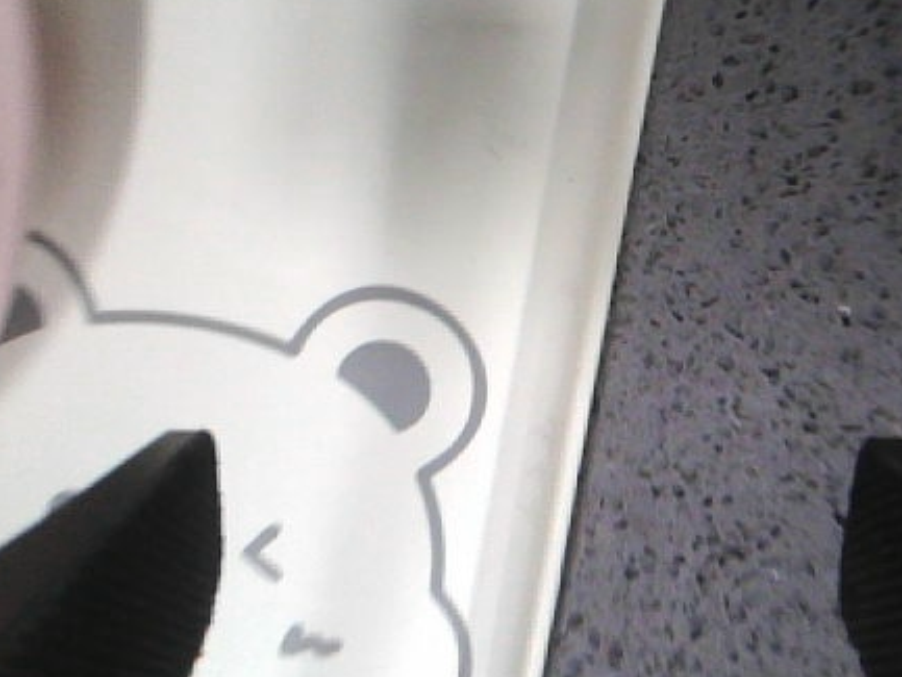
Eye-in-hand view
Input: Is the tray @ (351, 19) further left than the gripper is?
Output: yes
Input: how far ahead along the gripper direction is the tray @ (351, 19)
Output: 3.1 in
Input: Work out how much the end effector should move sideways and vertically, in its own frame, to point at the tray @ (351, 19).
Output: 1.3 in left, 1.8 in up
